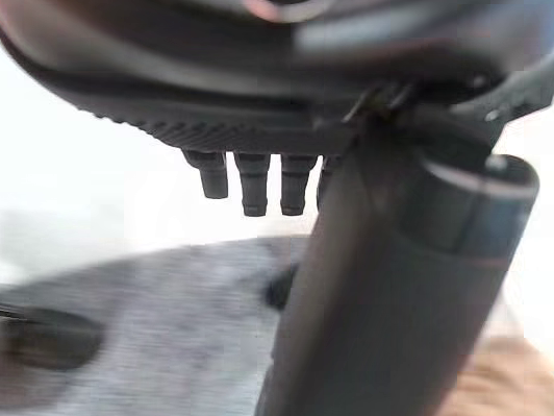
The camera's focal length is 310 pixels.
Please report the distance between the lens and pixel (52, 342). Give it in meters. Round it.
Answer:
Somewhere near 0.40m.
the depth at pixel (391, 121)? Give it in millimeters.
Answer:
Around 76mm.
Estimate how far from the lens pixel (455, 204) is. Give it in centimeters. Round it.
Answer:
Around 7cm.
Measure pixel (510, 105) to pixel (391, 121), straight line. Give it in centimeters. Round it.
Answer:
I get 2cm.
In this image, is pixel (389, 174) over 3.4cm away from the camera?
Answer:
yep
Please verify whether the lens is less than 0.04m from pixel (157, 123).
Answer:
nope
